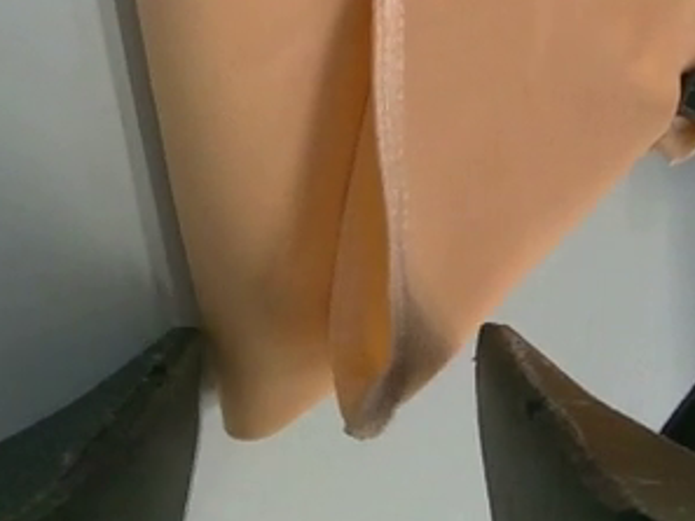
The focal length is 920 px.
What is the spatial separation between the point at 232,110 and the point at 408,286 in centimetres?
4.9

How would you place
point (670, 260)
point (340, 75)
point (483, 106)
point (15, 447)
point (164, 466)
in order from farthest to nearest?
1. point (670, 260)
2. point (483, 106)
3. point (340, 75)
4. point (164, 466)
5. point (15, 447)

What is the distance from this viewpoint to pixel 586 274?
0.282 metres

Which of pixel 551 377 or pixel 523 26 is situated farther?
pixel 523 26

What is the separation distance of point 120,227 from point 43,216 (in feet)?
0.044

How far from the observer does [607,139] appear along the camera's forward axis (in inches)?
9.71

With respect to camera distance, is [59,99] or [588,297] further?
[588,297]

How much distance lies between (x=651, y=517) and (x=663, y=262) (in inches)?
11.15

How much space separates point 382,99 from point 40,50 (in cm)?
6.2

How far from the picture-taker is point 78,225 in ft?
0.426

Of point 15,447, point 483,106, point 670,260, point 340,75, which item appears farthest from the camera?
point 670,260

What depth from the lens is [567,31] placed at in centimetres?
22.0

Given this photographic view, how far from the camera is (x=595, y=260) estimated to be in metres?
0.286

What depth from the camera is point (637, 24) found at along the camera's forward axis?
25.4 centimetres

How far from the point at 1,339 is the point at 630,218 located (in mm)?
231

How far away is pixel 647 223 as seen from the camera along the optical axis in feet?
1.045

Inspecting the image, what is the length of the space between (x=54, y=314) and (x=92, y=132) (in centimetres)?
2.6

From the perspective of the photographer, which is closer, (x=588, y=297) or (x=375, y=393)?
(x=375, y=393)

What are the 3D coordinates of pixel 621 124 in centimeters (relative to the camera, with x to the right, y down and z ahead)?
(7.6, -3.8, 25.3)

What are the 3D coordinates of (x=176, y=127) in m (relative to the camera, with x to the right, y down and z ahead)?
(-0.026, -0.020, 0.136)

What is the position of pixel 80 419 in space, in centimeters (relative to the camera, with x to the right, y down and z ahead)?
(-3.0, 1.8, 10.3)

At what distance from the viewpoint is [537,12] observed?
0.678ft

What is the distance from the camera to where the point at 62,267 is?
12.9 cm
